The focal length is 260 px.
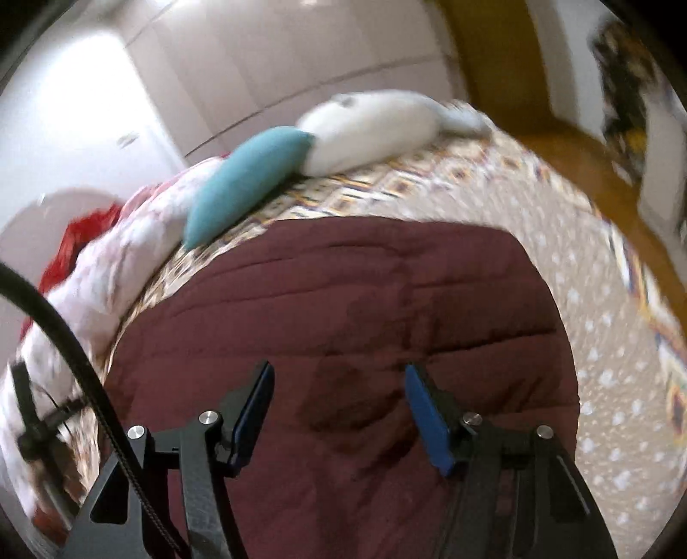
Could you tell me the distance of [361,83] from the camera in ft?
4.256

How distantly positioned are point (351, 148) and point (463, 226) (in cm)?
44.8

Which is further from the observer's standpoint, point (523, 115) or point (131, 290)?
point (523, 115)

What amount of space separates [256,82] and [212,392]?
77.35 inches

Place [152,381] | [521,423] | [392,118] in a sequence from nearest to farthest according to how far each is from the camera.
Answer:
[521,423] < [152,381] < [392,118]

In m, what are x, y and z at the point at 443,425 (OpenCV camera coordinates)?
(0.032, 0.040, 0.070)

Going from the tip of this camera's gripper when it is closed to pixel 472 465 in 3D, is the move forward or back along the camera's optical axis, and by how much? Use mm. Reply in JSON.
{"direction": "back", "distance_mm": 76}

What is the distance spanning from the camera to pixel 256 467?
0.134m

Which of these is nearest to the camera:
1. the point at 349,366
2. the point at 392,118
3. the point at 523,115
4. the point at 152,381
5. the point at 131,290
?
the point at 349,366

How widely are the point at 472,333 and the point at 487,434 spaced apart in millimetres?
96

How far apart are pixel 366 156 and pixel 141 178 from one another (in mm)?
1759

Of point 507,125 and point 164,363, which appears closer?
point 164,363

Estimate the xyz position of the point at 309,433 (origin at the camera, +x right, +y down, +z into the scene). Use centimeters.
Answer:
(-1.8, 8.1, 14.2)

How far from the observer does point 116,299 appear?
556 millimetres

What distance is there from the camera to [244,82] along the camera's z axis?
1286 millimetres

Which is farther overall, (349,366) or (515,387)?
(349,366)

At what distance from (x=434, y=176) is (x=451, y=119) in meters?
0.219

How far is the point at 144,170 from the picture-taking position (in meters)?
1.370

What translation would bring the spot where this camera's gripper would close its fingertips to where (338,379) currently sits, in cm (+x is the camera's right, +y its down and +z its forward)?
(-0.2, 1.4, 2.7)

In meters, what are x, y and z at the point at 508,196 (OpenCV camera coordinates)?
(0.266, -0.158, 0.332)

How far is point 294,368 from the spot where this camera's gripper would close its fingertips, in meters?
0.047

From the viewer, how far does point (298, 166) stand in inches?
24.35

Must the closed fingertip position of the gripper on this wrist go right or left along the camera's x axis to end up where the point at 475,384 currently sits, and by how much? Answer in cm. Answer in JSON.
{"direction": "right", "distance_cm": 7.7}

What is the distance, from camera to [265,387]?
0.100 metres

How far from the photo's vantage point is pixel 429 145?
21.52 inches

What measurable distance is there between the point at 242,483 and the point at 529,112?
118.79 inches

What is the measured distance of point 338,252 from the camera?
0.710 feet
